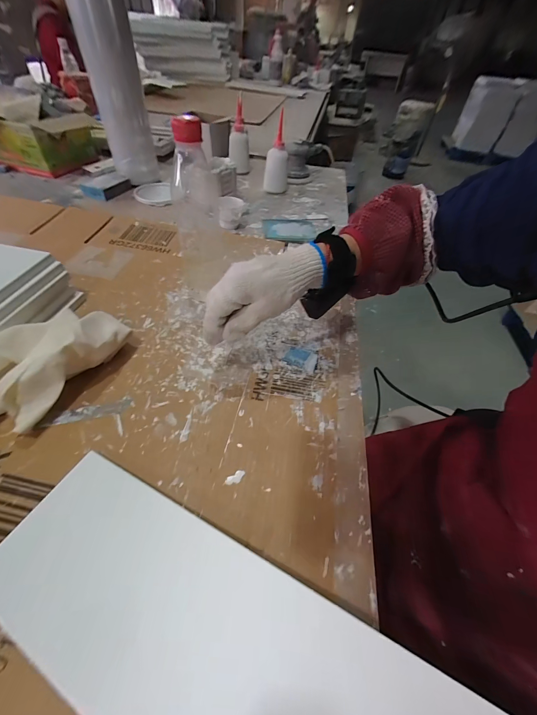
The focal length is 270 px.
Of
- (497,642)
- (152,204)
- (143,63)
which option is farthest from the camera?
(143,63)

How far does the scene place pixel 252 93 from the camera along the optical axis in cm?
191.5

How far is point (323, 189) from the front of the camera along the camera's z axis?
0.835m

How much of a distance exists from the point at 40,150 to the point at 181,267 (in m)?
0.566

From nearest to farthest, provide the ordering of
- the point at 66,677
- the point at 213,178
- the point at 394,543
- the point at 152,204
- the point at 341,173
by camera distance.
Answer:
1. the point at 66,677
2. the point at 394,543
3. the point at 213,178
4. the point at 152,204
5. the point at 341,173

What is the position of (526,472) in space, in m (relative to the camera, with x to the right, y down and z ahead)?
(0.235, 0.106, 0.254)

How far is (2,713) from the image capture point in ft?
0.537

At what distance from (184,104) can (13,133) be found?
119.1 centimetres

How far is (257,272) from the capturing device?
0.910 ft

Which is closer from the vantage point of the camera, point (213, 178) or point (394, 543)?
point (394, 543)

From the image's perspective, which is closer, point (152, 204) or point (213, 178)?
point (213, 178)

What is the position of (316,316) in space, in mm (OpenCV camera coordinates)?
(61, -53, 364)

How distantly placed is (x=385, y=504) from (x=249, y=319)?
0.280 m

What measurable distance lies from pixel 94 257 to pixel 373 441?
1.888 feet

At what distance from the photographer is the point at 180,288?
1.526 feet

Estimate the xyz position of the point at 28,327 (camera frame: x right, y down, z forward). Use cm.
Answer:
(-29.4, -3.6, 32.7)

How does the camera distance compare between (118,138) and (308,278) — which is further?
(118,138)

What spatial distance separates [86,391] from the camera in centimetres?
32.2

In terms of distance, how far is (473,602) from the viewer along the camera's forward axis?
0.259m

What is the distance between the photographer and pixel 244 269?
282 millimetres

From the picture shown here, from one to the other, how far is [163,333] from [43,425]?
17.9 cm

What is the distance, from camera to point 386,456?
36.6cm

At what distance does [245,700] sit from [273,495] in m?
0.131
